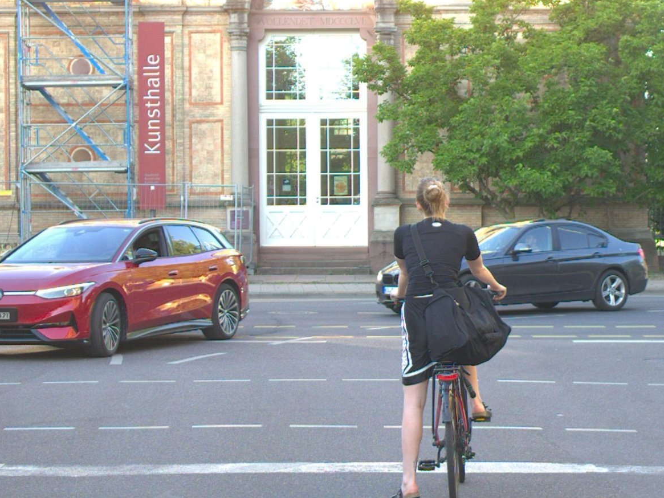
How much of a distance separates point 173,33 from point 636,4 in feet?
34.3

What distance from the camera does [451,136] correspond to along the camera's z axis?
142ft

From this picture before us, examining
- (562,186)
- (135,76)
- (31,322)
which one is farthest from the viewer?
(135,76)

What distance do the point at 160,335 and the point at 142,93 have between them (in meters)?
25.6

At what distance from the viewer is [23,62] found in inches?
1879

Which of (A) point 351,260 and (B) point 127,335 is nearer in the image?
(B) point 127,335

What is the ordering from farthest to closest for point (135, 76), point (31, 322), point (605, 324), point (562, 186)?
point (135, 76)
point (562, 186)
point (605, 324)
point (31, 322)

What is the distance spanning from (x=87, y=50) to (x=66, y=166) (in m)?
3.60

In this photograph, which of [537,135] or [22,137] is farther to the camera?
[22,137]

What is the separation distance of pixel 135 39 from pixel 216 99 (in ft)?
8.05

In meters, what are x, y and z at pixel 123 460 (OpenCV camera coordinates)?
(-1.34, 1.35, 12.56)

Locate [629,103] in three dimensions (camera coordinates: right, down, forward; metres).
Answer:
(6.56, -3.18, 43.00)

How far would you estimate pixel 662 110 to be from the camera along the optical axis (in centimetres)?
4387

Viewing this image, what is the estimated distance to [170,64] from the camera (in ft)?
145

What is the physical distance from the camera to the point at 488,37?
4392 cm

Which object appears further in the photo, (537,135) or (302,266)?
(302,266)

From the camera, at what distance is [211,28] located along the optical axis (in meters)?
47.7

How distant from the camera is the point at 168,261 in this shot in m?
22.6

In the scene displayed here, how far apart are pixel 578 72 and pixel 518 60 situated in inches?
60.7

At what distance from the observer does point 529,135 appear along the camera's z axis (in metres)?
42.4

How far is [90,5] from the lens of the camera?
47.7m

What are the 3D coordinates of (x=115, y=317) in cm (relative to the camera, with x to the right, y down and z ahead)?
(-241, 75, 2172)

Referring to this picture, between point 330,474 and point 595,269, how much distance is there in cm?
1852
